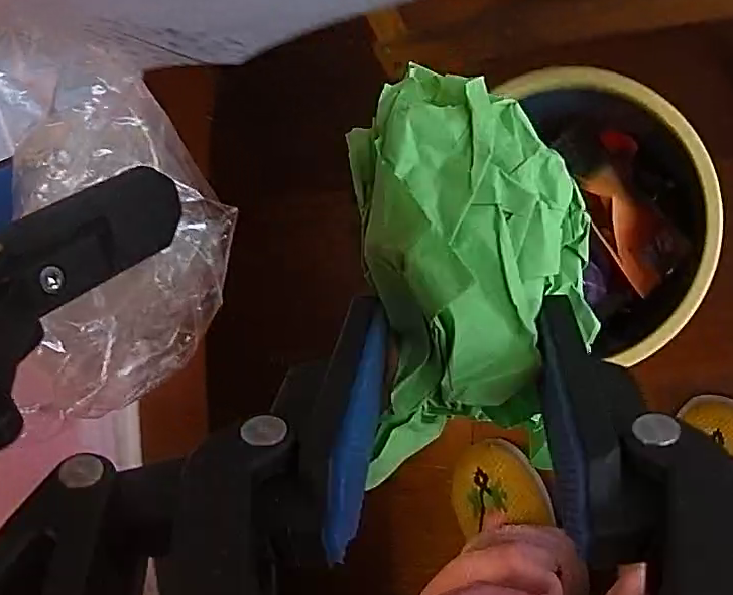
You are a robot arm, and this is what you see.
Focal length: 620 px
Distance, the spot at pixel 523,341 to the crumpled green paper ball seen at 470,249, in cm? About 1.9 cm.
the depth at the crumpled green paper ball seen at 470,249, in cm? About 10.6 cm.
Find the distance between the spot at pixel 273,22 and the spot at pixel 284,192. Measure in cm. About 60.0 cm.
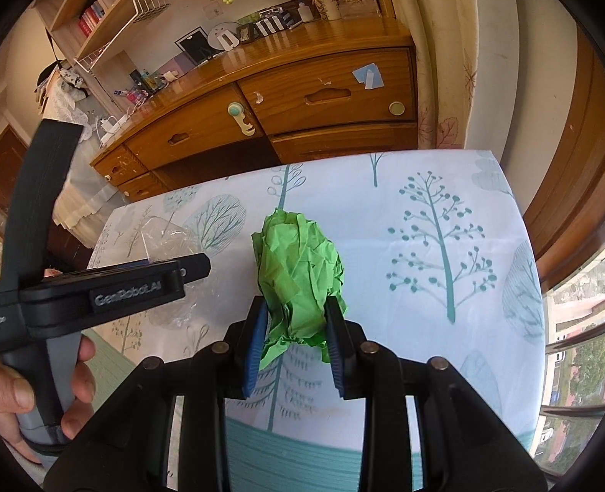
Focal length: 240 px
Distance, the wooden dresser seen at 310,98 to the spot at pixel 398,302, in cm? About 40.3 cm.
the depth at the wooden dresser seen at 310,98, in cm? About 38.7 cm.
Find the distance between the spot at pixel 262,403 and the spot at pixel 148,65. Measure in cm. About 130.9 cm.
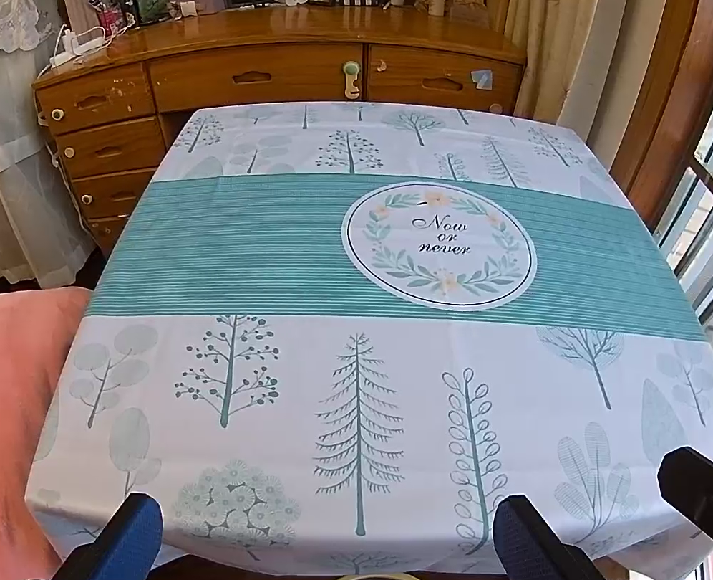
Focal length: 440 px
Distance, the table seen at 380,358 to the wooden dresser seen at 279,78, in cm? About 81.2 cm.
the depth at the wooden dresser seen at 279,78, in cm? About 92.2 cm.
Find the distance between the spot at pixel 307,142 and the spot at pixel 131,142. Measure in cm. About 69.8 cm.
